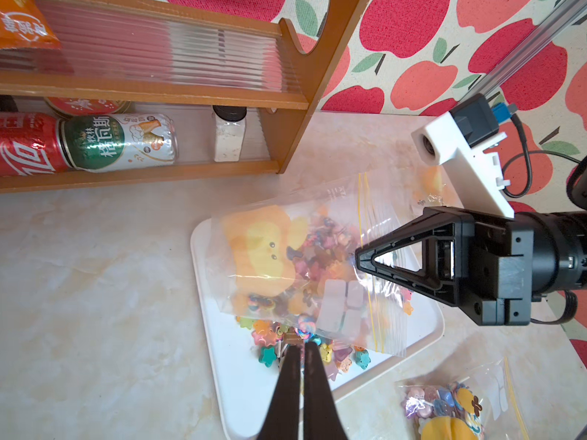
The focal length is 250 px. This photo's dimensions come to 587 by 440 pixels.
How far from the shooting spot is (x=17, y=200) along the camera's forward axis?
0.306m

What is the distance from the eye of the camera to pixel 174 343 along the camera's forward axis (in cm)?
30.1

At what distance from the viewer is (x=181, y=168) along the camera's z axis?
368mm

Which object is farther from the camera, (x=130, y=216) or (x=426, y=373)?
(x=426, y=373)

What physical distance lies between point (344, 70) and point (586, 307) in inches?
29.05

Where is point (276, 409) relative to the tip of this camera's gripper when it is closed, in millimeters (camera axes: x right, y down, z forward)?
(-6, -2, -31)

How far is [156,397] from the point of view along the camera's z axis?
0.277m

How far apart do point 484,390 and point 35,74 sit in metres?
0.626

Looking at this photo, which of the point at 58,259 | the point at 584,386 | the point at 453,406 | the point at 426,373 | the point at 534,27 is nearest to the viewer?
the point at 58,259

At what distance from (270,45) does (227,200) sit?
0.718ft

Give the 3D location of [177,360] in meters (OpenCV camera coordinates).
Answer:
(-0.137, 0.156, 0.295)

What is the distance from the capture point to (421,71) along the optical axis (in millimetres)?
578

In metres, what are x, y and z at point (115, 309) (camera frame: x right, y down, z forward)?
(-0.210, 0.099, 0.296)

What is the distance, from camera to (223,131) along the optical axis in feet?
1.094

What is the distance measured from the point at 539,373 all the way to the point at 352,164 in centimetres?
52.2

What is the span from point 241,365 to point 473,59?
31.15 inches

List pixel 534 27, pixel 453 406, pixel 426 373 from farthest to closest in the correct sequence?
pixel 534 27, pixel 426 373, pixel 453 406

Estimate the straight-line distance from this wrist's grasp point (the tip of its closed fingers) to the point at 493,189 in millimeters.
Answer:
172

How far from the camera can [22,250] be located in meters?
0.289

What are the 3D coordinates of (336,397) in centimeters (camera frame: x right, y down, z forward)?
(5.8, 22.2, 33.1)

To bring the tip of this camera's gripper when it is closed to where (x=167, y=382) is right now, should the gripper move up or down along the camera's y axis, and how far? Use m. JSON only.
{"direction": "down", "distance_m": 0.124}

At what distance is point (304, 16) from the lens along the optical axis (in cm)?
38.9

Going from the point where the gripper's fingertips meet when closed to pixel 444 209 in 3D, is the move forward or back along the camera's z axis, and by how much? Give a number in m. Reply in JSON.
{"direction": "forward", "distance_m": 0.110}

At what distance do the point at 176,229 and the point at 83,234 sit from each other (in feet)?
0.347

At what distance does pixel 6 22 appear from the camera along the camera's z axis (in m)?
0.201

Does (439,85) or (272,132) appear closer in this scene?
(272,132)

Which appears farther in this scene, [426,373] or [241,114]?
[426,373]
